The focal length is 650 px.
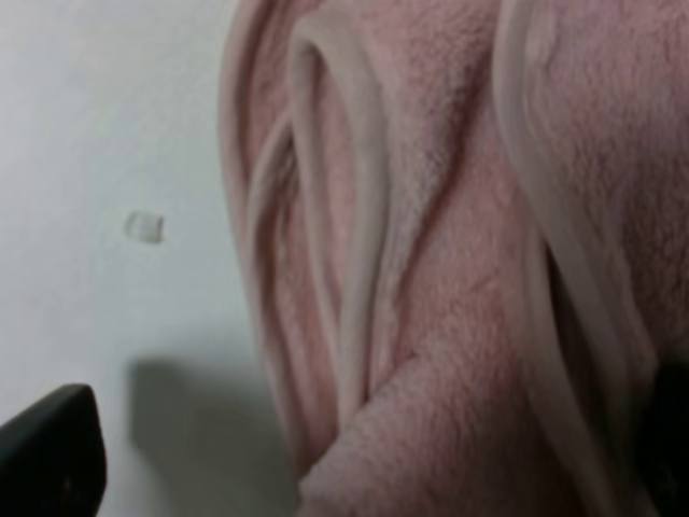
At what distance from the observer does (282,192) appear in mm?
125

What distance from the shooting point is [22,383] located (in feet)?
0.43

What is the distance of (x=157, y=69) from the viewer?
0.404ft

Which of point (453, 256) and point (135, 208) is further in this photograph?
point (135, 208)

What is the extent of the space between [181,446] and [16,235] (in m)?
0.05

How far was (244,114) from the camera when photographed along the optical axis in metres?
0.12

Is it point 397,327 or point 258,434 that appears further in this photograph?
point 258,434

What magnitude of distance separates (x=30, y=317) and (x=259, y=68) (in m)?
0.07

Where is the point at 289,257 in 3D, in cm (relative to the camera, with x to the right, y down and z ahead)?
(-1.2, -0.1, 12.6)

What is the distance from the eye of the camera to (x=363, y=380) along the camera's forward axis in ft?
0.37

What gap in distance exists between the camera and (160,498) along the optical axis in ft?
0.45

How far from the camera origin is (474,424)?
10.3 centimetres

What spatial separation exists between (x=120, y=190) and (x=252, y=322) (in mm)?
36

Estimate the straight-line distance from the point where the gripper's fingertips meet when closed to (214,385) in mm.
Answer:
34

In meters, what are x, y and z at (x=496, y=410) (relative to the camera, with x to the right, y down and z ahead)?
(0.023, 0.023, 0.104)

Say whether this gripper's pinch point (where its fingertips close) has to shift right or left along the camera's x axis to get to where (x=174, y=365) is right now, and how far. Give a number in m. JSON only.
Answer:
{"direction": "left", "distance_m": 0.039}

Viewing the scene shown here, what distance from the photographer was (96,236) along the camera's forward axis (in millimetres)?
129

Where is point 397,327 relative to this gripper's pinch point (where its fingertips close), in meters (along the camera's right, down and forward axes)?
(0.005, -0.019, -0.013)

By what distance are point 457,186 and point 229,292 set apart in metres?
0.05

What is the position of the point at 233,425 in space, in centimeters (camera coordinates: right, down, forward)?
(-2.5, 3.4, 13.9)

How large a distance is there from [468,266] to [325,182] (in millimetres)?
31

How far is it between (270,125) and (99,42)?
0.114 feet

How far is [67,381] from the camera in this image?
13.2cm

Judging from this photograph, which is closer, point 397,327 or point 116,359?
point 397,327
